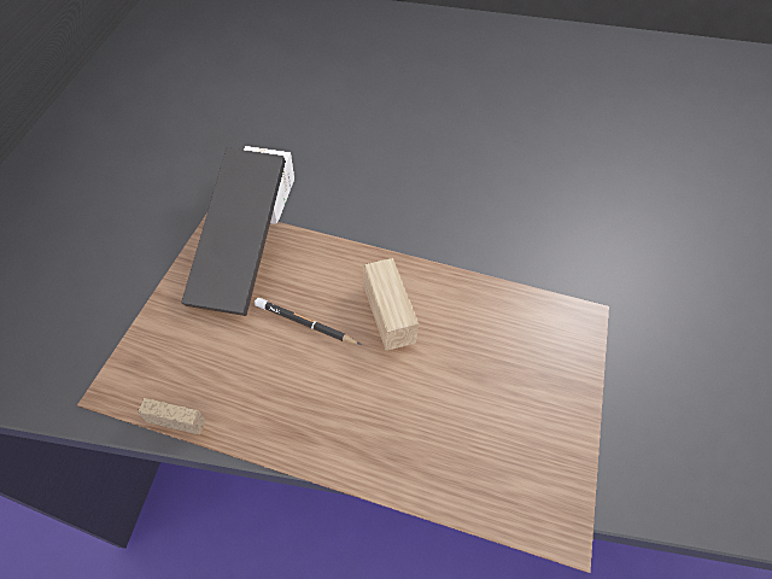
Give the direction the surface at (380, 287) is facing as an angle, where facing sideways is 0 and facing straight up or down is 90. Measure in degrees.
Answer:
89
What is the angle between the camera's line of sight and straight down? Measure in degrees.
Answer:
35
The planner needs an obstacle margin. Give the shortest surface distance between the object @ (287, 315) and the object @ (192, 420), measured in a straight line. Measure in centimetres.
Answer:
12.8
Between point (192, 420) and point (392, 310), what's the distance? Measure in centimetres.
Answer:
20.9
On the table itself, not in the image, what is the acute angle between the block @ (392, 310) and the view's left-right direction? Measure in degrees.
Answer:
73
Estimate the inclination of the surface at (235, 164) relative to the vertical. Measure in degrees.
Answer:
72
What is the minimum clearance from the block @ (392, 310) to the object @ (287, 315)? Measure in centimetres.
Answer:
2.2
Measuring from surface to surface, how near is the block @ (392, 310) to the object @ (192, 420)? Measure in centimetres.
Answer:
18.5
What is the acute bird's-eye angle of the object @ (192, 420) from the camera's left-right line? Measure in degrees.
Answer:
12
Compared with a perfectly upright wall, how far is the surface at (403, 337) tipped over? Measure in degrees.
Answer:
0
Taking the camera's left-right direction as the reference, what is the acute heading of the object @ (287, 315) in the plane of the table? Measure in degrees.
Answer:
24
